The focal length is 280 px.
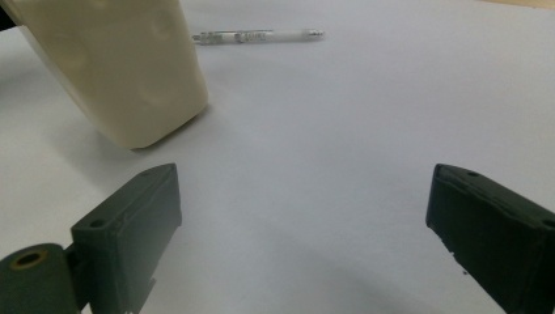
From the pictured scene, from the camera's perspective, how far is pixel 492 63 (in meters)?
0.234

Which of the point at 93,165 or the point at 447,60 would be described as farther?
the point at 447,60

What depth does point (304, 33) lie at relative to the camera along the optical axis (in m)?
0.292

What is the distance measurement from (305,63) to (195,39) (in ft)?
0.454

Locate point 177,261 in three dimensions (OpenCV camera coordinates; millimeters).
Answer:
(-52, 54, 148)

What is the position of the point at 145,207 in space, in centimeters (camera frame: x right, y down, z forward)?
(-3.4, 1.3, 7.3)

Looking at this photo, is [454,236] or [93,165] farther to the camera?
[93,165]

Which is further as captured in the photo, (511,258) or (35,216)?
(35,216)

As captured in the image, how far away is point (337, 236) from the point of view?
0.482ft

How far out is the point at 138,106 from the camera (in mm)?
181

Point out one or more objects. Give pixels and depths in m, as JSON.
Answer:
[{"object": "cup", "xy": [118, 64], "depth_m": 0.161}]

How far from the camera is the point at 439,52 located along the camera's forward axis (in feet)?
0.830

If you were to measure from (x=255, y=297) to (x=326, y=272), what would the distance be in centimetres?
3.5

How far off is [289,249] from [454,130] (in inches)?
5.35

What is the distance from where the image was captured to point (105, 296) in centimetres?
6.2

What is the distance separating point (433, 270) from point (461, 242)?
0.207ft

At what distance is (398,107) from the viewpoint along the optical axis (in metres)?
0.209

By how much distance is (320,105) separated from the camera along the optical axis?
221 mm
